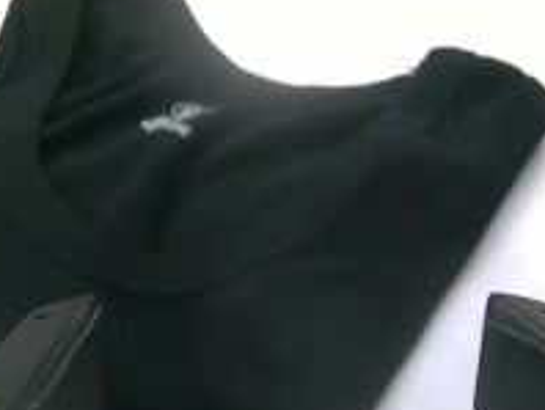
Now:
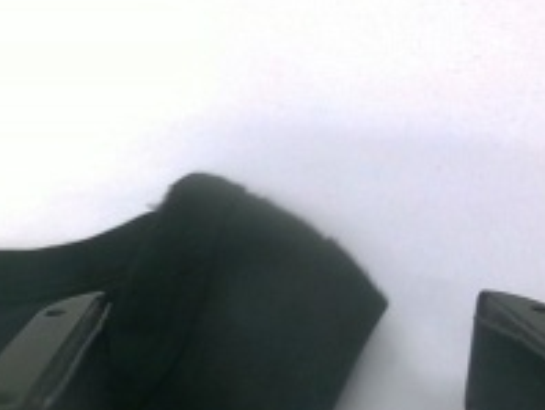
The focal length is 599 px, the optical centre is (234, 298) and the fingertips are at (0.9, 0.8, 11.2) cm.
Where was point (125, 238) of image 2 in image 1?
[386, 93]
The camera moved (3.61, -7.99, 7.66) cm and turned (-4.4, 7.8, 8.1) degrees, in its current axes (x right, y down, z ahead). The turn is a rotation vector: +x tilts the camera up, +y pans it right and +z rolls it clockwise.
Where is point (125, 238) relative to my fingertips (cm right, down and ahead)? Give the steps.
Match in image 1: (386, 93)
Lens distortion: small
With the camera's turn undone = (386, 93) rotated by (4.4, -7.8, -8.1) degrees = (272, 31)
Parallax in y = 31 − 238 = -207 px
Pixels from centre = 31 − 298 = -267 px
Depth = (focal length × move down − pixels from centre × move ahead) / parallax = (599 × (-7.99) − (-267) × 7.66) / (-207) = (-4786.01 − (-2045.22)) / (-207) = -2740.79 / (-207) = 13.2 cm
Right of the camera = (x − centre x) × depth / focal length = (125 − 234) × 13.2 / 599 = -2.4 cm
Down from the camera = (y − centre y) × depth / focal length = (238 − 298) × 13.2 / 599 = -1.3 cm
Offset = (right, down, depth) − fingertips = (-2.4, -1.3, 13.2) − (0.9, 0.8, 11.2) = (-3.3, -2.1, 2.0) cm
Between the fingers? no
